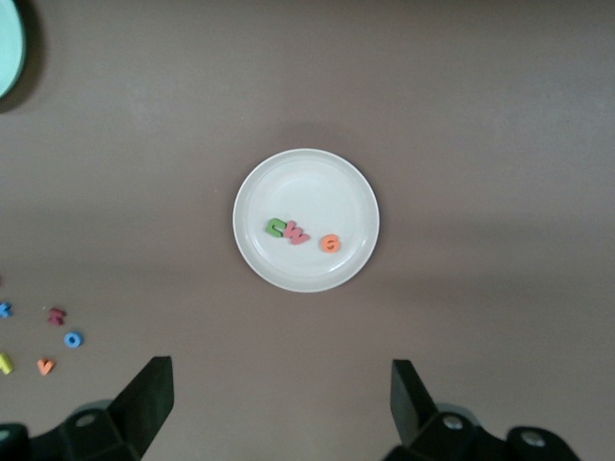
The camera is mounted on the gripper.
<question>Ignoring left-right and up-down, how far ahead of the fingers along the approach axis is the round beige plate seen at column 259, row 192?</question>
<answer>approx. 365 millimeters</answer>
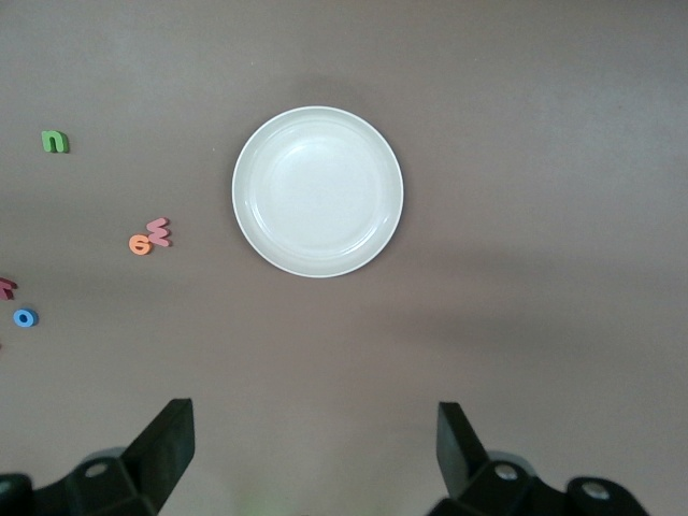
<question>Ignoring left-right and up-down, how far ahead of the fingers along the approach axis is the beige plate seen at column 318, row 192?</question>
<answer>approx. 353 millimeters</answer>
